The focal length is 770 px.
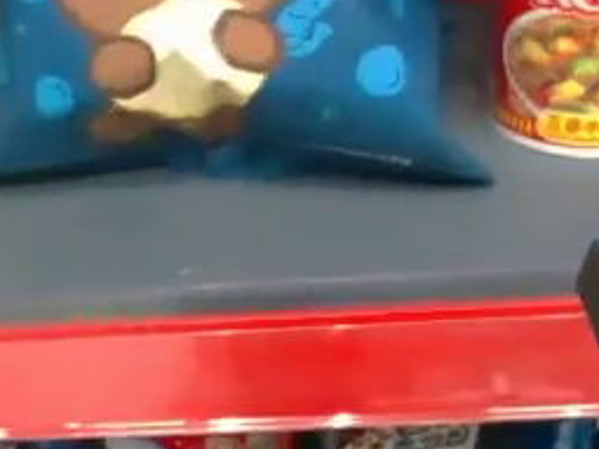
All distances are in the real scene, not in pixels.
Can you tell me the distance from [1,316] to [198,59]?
9.9 centimetres

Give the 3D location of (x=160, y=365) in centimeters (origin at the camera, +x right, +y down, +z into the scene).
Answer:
(-4.4, 4.4, 23.7)

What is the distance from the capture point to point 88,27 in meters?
0.238

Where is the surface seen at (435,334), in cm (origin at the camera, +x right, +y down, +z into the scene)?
(4.1, 3.4, 23.9)

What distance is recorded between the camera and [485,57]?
1.108 ft

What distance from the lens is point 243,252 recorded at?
0.247 metres

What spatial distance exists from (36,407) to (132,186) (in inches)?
3.29

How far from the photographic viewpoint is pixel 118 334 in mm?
232

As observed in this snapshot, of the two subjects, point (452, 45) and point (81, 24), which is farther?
point (452, 45)

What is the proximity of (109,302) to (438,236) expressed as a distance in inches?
4.18

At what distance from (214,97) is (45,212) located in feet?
0.235

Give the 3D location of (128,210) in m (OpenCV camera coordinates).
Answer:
(-0.059, -0.005, 0.263)

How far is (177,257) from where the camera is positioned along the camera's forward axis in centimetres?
24.5

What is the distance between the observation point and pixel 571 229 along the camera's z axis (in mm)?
258

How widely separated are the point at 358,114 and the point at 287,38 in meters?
0.032

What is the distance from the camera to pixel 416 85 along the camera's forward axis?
255 mm

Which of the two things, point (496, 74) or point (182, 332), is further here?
point (496, 74)

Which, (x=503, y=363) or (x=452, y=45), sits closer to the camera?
(x=503, y=363)

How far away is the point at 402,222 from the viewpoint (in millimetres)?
258

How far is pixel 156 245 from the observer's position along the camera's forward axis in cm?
24.9

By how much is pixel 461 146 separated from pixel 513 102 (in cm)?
3.6
